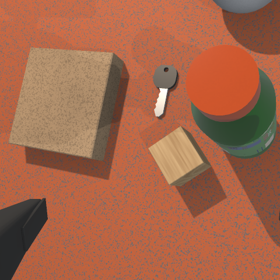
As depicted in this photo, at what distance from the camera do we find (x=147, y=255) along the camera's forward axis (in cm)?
25.0

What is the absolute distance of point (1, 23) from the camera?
34.2 centimetres

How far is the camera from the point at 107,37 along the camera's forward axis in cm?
29.3

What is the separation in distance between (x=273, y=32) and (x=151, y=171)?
13.6 cm

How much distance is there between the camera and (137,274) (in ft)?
0.822

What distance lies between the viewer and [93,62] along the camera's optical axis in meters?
0.270

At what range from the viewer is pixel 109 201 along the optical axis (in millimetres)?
268

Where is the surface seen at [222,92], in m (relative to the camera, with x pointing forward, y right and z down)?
(0.135, 0.033, -0.019)

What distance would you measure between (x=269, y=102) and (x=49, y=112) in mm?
182

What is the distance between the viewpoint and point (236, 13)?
0.252 meters

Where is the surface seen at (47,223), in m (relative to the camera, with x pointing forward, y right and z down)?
(0.287, -0.076, 0.069)

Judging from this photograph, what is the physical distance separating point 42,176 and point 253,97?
21.3 centimetres

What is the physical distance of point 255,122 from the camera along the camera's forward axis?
0.152m

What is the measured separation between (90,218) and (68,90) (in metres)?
0.103

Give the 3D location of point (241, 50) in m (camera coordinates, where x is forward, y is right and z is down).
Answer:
(0.135, 0.041, -0.036)

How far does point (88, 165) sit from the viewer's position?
0.920 ft
